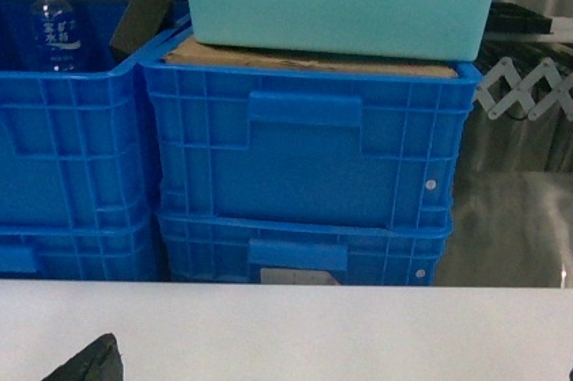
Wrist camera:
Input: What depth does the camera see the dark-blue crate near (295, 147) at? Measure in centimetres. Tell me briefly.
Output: The dark-blue crate near (295, 147) sits 52.2cm from the camera.
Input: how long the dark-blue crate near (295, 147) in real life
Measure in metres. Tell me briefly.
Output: Based on the photo, the length of the dark-blue crate near (295, 147) is estimated at 0.288m.
